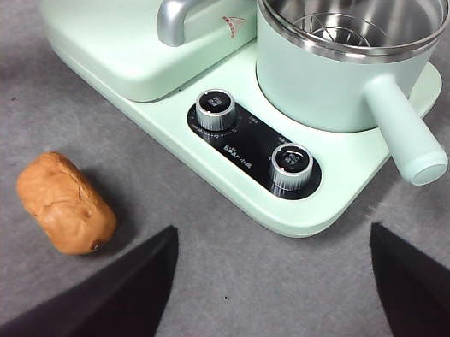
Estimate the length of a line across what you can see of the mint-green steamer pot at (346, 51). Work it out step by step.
Physical size ≈ 14.2 cm
Opposite edges: (257, 65), (422, 68)
Apparent size = √((422 - 257)² + (68 - 65)²) = 165 px
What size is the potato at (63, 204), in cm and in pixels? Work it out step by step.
Physical size ≈ 9.0 cm
Opposite edges: (30, 163), (98, 247)
Apparent size = √((98 - 30)² + (247 - 163)²) = 108 px
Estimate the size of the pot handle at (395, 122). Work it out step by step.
Physical size ≈ 8.6 cm
Opposite edges: (369, 83), (433, 179)
Apparent size = √((433 - 369)² + (179 - 83)²) = 115 px
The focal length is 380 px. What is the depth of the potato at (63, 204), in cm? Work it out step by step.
Depth = focal length · physical size / apparent size = 380 · 9.0 / 108 = 31.7 cm
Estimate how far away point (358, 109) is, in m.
0.319
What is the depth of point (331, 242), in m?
0.340
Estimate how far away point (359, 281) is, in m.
0.321
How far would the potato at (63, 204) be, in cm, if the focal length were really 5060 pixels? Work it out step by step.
Depth = focal length · physical size / apparent size = 5060 · 9.0 / 108 = 421.7 cm
